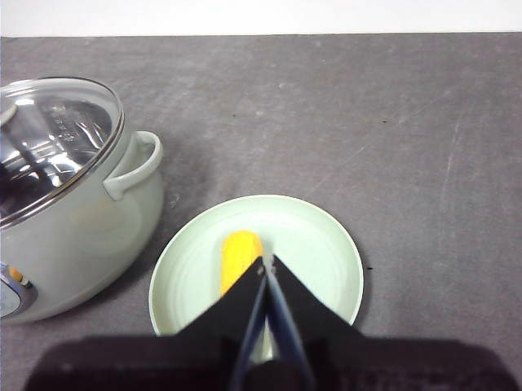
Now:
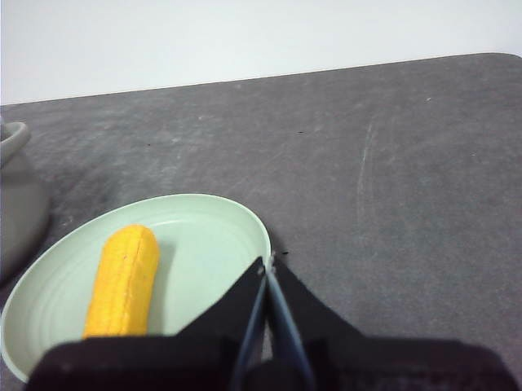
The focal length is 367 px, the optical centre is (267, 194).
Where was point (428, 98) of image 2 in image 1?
[521, 96]
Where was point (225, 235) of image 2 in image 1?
[317, 242]
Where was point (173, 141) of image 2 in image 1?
[257, 114]
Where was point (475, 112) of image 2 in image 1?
out of view
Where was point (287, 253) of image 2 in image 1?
[371, 269]
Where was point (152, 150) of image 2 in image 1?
[238, 123]
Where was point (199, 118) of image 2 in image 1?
[280, 86]
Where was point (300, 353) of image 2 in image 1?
on the gripper
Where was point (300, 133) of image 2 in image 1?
[384, 123]
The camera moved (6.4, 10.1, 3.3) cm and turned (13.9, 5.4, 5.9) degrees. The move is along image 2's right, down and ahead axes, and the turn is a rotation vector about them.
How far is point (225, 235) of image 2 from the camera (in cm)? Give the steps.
Same point in image 1: (317, 242)
Lens distortion: small
With the camera's turn undone = (317, 242) rotated by (-13.9, -5.4, -5.9) degrees = (294, 332)
Disparity in y = 332 - 235 = 97 px
Pixels from centre = 332 - 194 = 138 px
Depth = (focal length * move down - pixels from centre * move ahead) / disparity = (367 * 10.1 - 138 * 3.3) / 97 = (3706.7 - 455.4) / 97 = 3251.3 / 97 = 33.5 cm
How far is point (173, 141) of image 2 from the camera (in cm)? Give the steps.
Same point in image 1: (257, 114)
Lens distortion: small
With the camera's turn undone = (257, 114) rotated by (-13.9, -5.4, -5.9) degrees = (219, 207)
Disparity in y = 207 - 141 = 66 px
Pixels from centre = 207 - 194 = 13 px
Depth = (focal length * move down - pixels from centre * move ahead) / disparity = (367 * 10.1 - 13 * 3.3) / 66 = (3706.7 - 42.9) / 66 = 3663.8 / 66 = 55.5 cm
